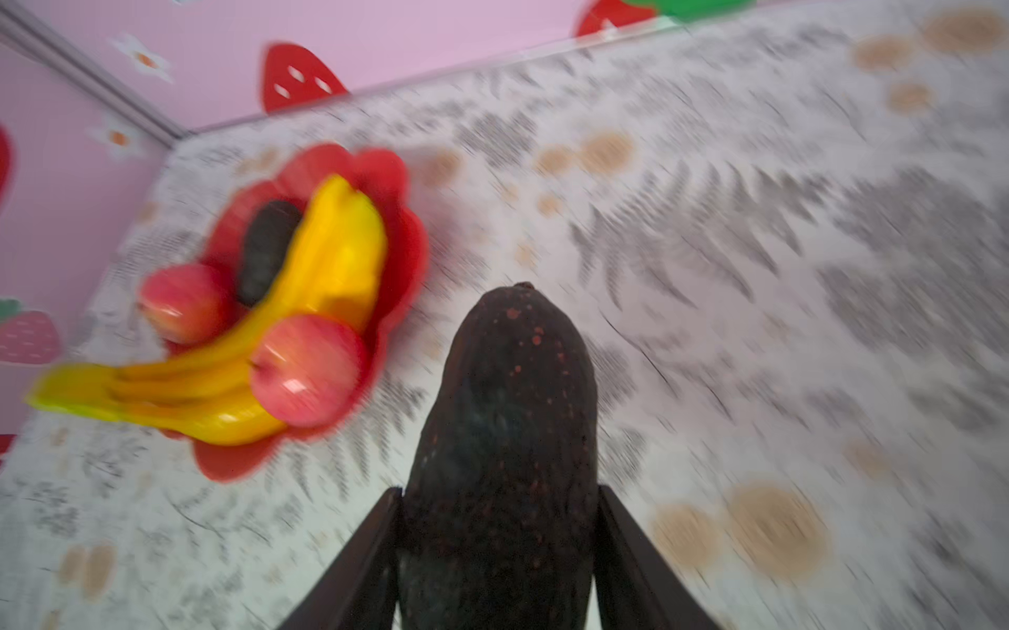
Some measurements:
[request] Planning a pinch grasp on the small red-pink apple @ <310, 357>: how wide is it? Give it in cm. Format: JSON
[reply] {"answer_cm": 5.7}
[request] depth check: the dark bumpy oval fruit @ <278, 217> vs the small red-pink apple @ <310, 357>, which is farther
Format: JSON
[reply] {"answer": "dark bumpy oval fruit"}
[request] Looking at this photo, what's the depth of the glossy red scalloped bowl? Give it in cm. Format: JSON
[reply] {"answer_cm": 28.8}
